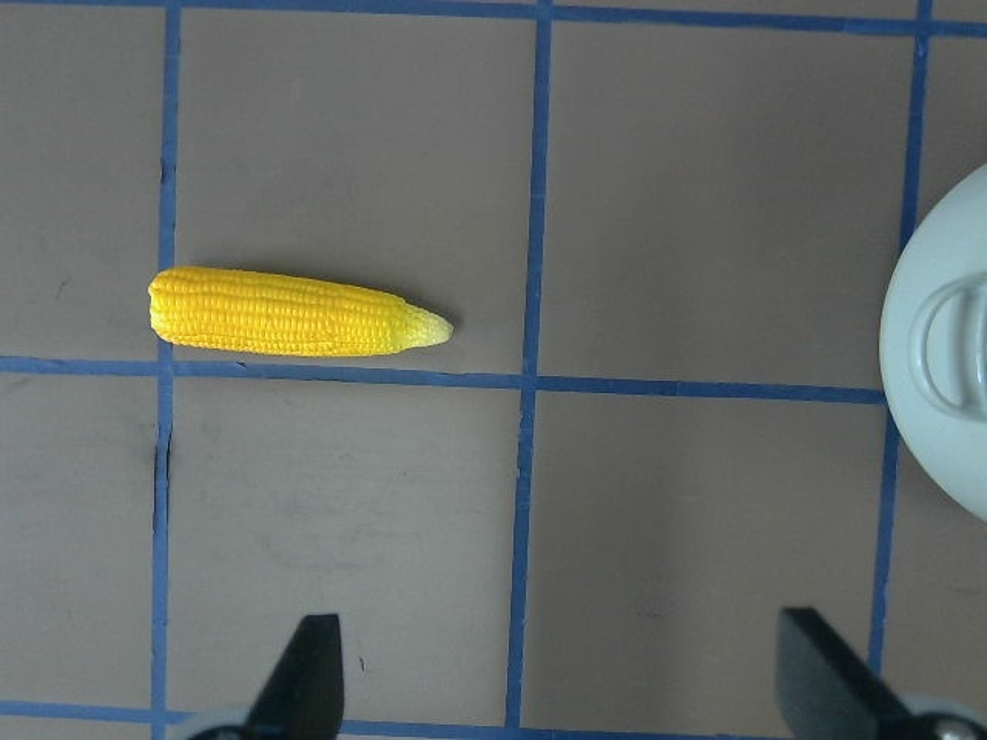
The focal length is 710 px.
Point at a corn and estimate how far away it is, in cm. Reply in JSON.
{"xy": [204, 307], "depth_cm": 42.2}
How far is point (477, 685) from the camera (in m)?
0.479
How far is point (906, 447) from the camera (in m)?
0.468
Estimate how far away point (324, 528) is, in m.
0.475
